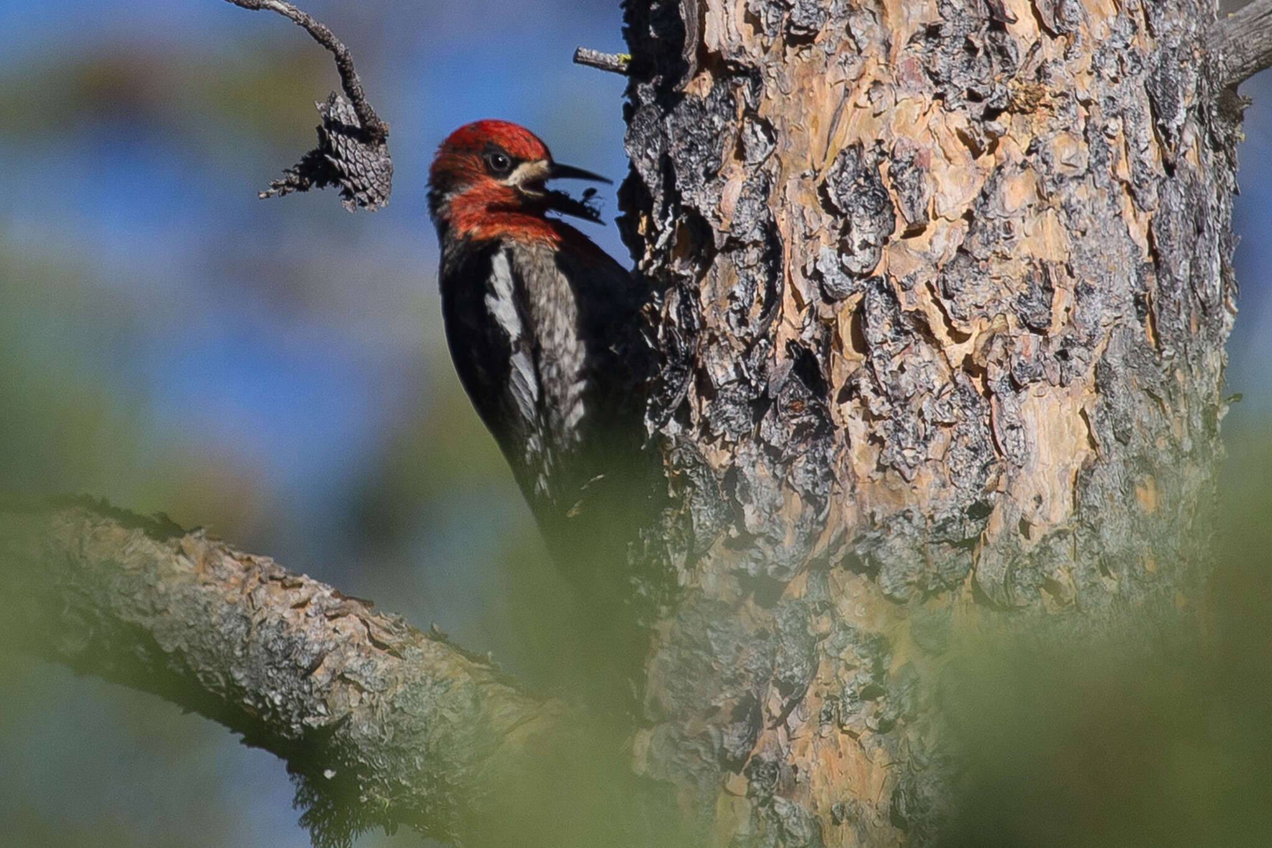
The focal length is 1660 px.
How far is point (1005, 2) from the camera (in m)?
0.42
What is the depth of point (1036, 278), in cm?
41.4
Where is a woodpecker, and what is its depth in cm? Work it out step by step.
Position in the image: (536, 318)
Opposite edges: (482, 123), (593, 512)
Size in the image = sqrt((593 - 482)^2 + (512 - 123)^2) = 405 px
Real size: about 15.0 cm
Depth = focal length * real size / size in the image = 1660 * 15.0 / 405 = 61.5 cm
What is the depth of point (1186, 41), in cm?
43.8
